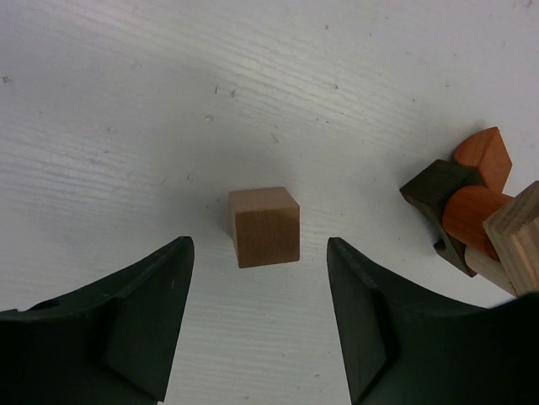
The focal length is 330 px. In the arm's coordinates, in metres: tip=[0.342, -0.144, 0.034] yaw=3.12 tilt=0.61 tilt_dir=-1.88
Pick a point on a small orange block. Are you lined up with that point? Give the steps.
Small orange block: pixel (264, 213)
Going straight down, the gripper lands at: (254, 253)
Gap right in the picture ≈ 0.005 m
Gap up in the picture ≈ 0.020 m
Picture right, in the arm's axes = (cos(yaw), sin(yaw)) = (cos(3.12), sin(3.12)) = (-1.000, 0.022)
Picture up, in the arm's axes = (-sin(yaw), cos(yaw)) = (-0.022, -1.000)
Move = gap right × picture right + gap up × picture up = 0.005 × (-1.000, 0.022) + 0.020 × (-0.022, -1.000) = (-0.005, -0.020) m
Target = tip + move = (0.342, -0.144) + (-0.005, -0.020) = (0.337, -0.164) m
Distance to move = √((-0.005)² + (-0.020)²) = 0.021 m
Lined up (within 0.02 m)? 0.021 ≥ 0.02, so no
